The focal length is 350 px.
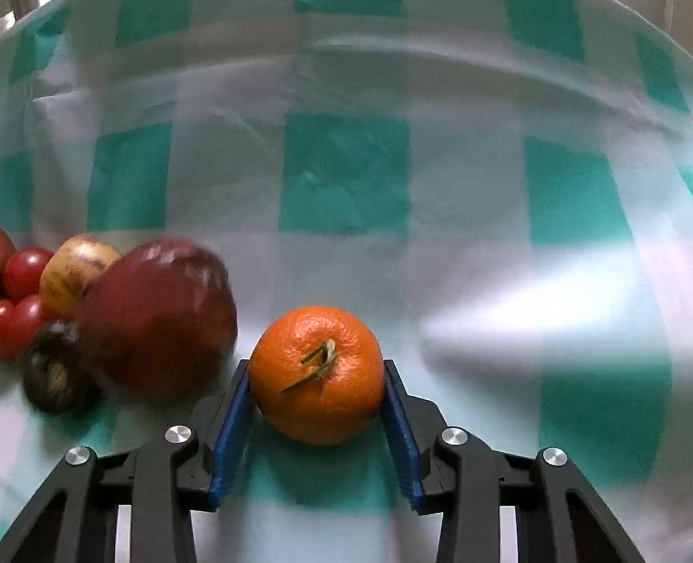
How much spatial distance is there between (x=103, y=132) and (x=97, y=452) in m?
0.165

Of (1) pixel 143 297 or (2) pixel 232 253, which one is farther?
(2) pixel 232 253

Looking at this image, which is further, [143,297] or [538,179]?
[538,179]

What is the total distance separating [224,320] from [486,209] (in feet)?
0.383

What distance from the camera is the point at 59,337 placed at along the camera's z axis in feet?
0.336

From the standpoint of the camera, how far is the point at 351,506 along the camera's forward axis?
0.327 ft

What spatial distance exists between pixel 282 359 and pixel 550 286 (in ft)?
0.347

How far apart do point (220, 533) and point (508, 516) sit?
10.3 cm

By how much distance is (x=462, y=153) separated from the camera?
0.142m

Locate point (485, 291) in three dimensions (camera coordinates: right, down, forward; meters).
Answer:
(0.057, 0.004, 0.133)

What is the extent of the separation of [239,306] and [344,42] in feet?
0.438

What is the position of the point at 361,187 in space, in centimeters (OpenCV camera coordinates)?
(0.7, -4.0, 14.5)

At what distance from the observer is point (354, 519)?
0.097 metres

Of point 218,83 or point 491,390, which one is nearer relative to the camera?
point 491,390

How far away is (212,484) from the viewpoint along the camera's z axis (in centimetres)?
6.0

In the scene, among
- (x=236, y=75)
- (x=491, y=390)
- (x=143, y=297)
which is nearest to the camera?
(x=143, y=297)

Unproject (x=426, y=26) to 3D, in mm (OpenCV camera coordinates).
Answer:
(43, -126, 133)

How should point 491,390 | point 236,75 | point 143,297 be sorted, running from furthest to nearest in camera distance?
point 236,75 > point 491,390 > point 143,297

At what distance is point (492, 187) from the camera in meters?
0.142

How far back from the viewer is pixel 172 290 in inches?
3.90

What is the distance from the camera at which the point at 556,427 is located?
105 mm

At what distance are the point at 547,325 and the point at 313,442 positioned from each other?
94 mm

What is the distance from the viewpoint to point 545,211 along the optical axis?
0.451ft
